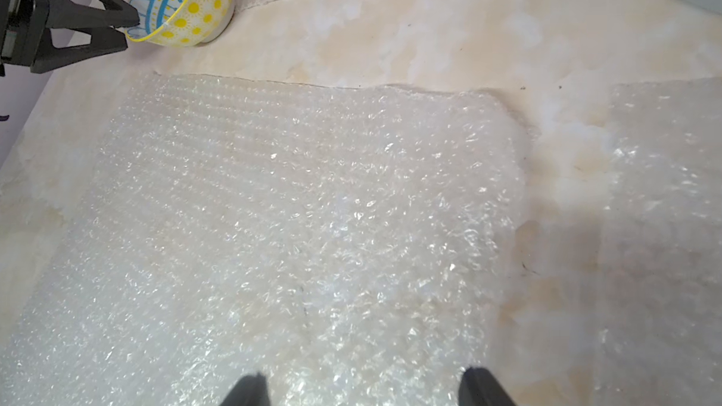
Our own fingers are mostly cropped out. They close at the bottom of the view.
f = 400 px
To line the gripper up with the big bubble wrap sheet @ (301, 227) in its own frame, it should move 1.6 inches to the left and 2.0 inches down.
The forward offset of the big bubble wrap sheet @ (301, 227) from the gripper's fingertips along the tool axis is 5.7 inches.
